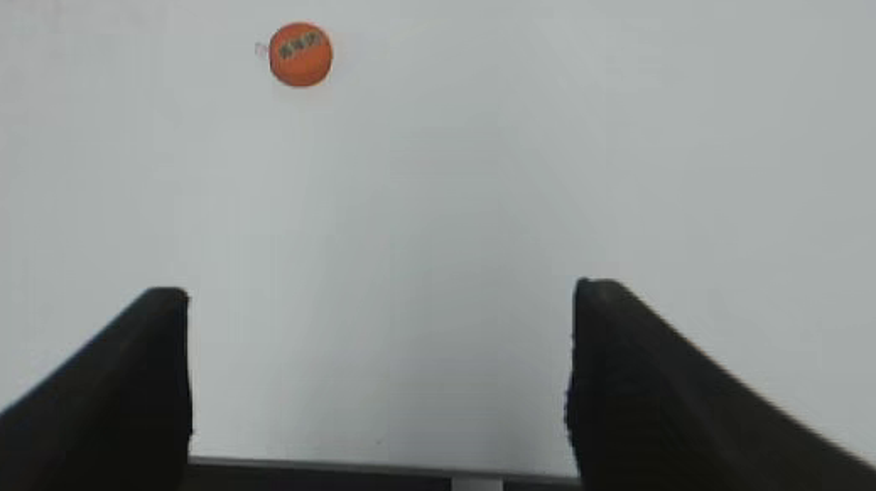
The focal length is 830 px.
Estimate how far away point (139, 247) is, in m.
0.340
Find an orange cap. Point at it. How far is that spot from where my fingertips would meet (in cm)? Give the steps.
Where the fingertips would meet: at (385, 350), depth ≈ 12.1 cm
Orange cap: at (301, 54), depth ≈ 37.5 cm
Ahead = object depth - fingertip depth = 37.5 - 12.1 = 25.4 cm
Right of the fingertips ≈ -4.1 cm
Down from the fingertips ≈ -8.1 cm
Straight-line distance = sqrt(ahead^2 + right^2 + down^2) = sqrt(25.4^2 + (-4.1)^2 + (-8.1)^2) = 27.0 cm
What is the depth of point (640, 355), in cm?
9.5
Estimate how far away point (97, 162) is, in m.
0.358
